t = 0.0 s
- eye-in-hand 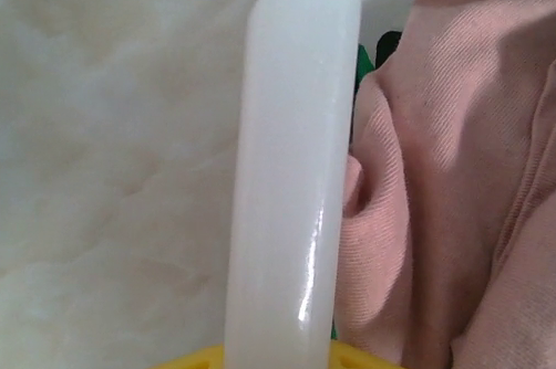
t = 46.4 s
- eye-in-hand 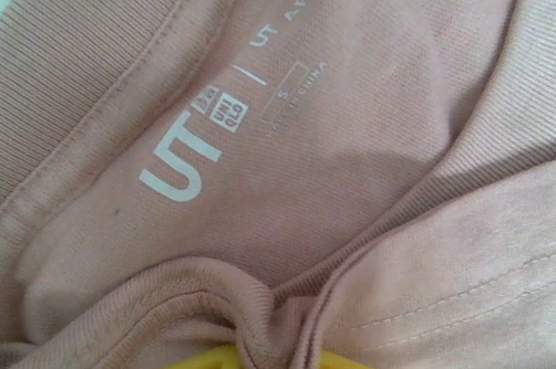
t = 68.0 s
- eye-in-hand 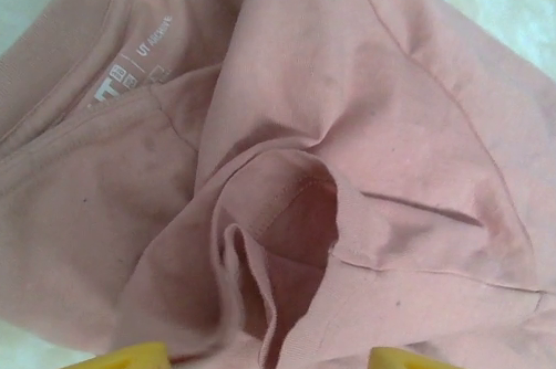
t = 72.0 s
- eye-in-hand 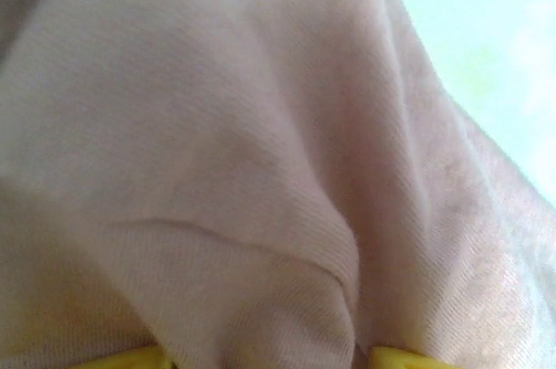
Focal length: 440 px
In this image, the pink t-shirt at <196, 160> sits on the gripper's left.
